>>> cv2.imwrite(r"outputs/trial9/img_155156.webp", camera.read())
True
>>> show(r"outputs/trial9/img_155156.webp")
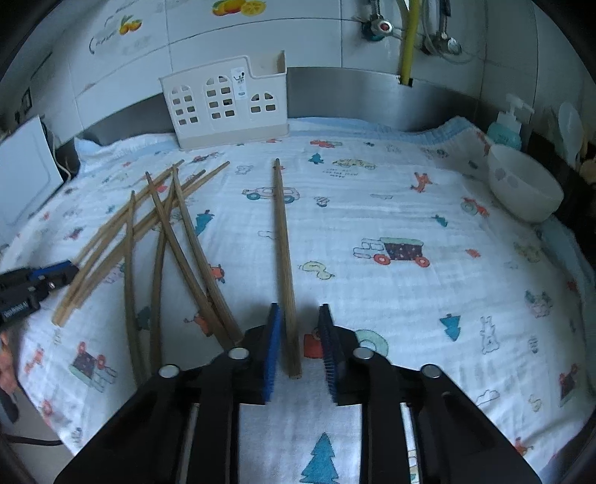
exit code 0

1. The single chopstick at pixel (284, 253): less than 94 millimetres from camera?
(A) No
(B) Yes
(A) No
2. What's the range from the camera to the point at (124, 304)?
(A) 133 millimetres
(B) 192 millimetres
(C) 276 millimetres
(A) 133 millimetres
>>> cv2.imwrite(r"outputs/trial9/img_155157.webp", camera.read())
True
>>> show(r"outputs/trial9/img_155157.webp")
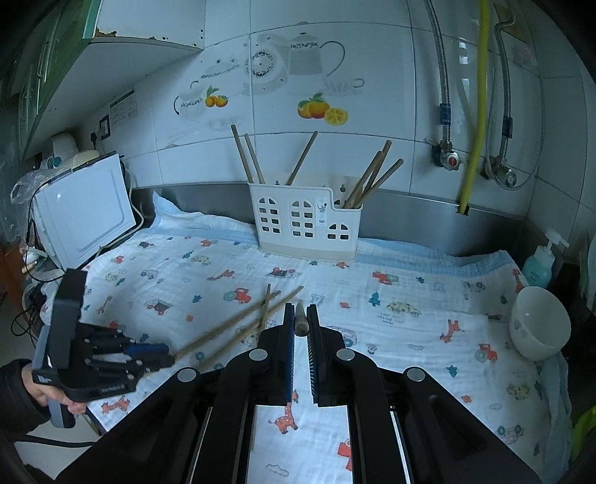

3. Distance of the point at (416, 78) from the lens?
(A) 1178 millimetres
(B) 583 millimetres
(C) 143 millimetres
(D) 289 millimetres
(D) 289 millimetres
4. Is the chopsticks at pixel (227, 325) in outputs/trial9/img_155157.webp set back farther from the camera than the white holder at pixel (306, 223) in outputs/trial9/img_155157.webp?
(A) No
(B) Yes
(A) No
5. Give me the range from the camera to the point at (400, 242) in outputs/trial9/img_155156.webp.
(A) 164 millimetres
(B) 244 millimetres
(A) 164 millimetres
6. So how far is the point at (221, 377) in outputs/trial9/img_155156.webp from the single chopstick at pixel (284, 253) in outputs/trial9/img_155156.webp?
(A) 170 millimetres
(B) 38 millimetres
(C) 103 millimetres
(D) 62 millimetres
(C) 103 millimetres
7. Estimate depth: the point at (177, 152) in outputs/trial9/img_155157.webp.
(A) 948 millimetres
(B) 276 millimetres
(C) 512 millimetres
(C) 512 millimetres
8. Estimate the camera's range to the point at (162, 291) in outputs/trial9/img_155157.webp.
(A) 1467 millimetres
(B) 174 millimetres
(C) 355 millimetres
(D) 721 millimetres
(C) 355 millimetres
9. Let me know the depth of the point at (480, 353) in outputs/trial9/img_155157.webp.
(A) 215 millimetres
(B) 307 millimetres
(A) 215 millimetres
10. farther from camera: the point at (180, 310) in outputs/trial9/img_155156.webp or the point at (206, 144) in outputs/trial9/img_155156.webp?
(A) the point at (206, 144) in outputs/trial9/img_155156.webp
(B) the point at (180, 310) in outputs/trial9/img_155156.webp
(A) the point at (206, 144) in outputs/trial9/img_155156.webp
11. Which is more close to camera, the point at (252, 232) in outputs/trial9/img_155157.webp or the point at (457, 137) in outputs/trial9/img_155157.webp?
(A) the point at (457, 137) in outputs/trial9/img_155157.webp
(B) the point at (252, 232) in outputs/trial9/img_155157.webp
(A) the point at (457, 137) in outputs/trial9/img_155157.webp
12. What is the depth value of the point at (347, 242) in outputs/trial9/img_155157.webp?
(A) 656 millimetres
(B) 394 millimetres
(B) 394 millimetres
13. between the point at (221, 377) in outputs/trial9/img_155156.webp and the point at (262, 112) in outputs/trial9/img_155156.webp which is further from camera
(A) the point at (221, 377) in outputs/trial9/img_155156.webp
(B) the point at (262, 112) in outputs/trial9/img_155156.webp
(B) the point at (262, 112) in outputs/trial9/img_155156.webp
